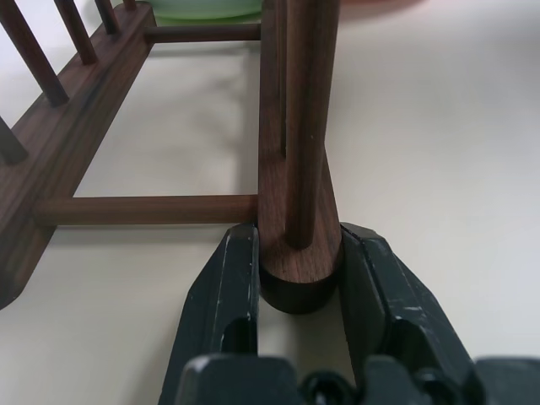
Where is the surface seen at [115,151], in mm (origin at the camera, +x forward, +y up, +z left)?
(148, 24, 69)

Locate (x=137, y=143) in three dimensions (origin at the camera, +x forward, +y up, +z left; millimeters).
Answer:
(151, 28, 61)

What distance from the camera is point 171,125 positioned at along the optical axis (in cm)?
15.7

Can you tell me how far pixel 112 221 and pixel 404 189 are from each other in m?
0.105

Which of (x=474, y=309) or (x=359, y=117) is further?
(x=359, y=117)

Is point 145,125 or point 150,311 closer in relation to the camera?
point 150,311

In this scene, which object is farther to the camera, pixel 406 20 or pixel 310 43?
pixel 406 20

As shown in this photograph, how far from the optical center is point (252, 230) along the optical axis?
0.086m

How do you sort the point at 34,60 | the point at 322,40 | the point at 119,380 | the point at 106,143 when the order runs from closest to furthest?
the point at 322,40
the point at 119,380
the point at 34,60
the point at 106,143

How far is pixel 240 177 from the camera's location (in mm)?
133

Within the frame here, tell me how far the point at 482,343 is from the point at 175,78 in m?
0.183

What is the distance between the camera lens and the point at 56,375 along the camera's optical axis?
0.086 m

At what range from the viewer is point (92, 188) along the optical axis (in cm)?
13.3

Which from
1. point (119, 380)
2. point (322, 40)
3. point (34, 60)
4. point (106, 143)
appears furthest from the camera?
point (106, 143)

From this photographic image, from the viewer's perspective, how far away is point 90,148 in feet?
0.470

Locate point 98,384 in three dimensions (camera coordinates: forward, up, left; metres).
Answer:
(0.085, -0.047, 0.045)

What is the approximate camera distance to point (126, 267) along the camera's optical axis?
0.355 feet

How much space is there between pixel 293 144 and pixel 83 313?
0.082 meters

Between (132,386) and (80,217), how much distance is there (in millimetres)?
56

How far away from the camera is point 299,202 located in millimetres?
75

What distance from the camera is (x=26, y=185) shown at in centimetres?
10.9

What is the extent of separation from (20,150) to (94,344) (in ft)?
0.244

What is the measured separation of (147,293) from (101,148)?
8.1 centimetres
